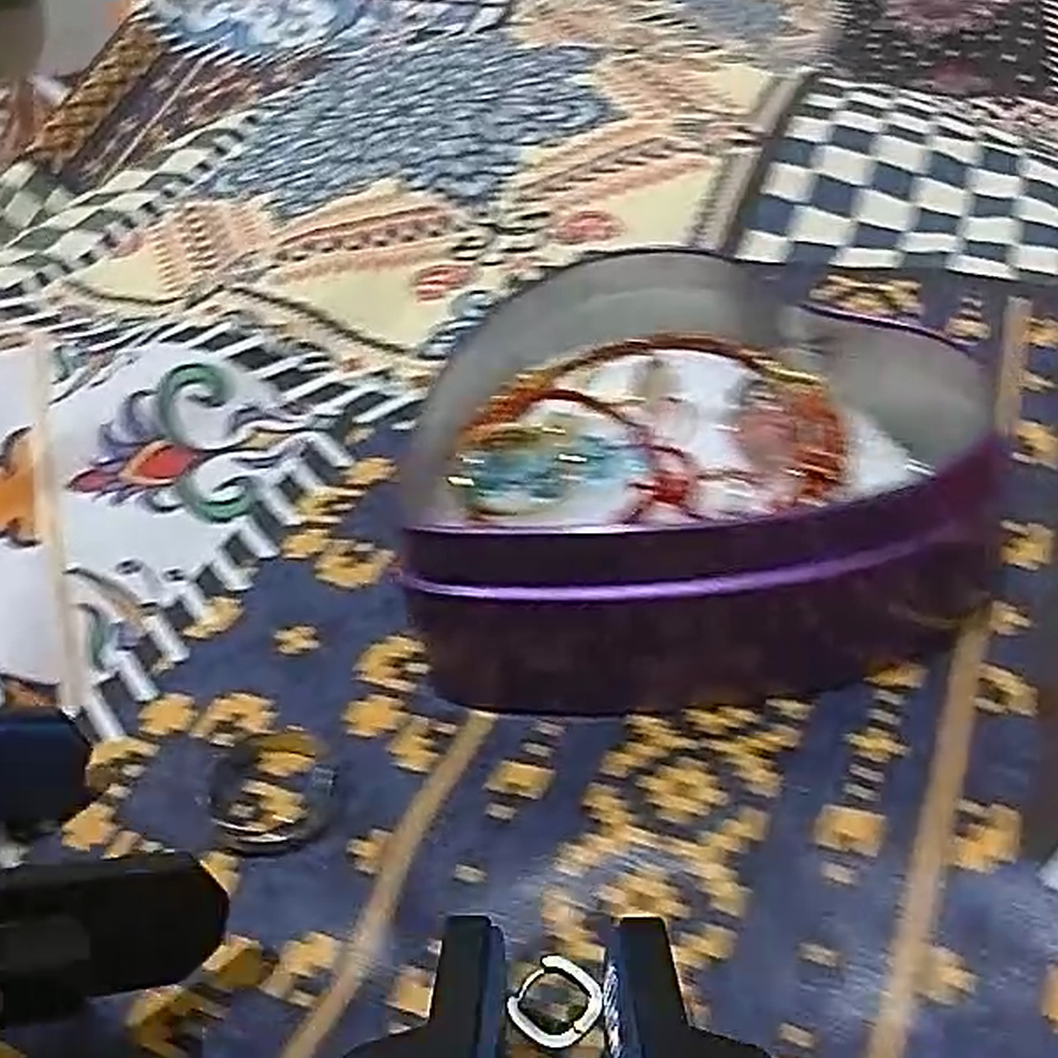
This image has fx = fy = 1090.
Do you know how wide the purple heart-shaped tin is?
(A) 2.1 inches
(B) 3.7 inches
(B)
